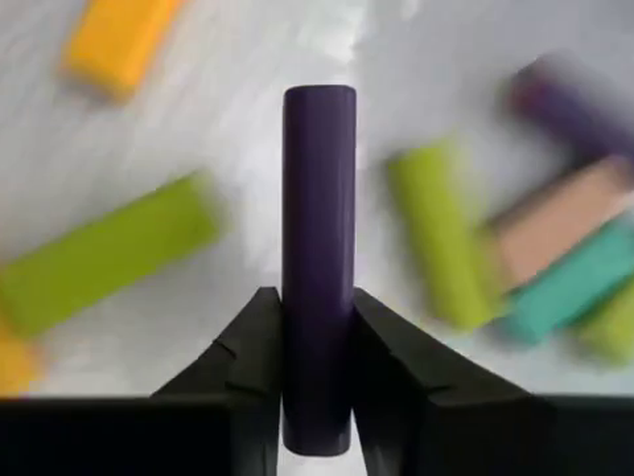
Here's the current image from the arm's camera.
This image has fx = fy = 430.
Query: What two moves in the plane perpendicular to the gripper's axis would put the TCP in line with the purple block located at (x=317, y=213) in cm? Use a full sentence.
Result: Getting the TCP in line with the purple block located at (x=317, y=213) takes 0.1 cm right and 3.1 cm up.
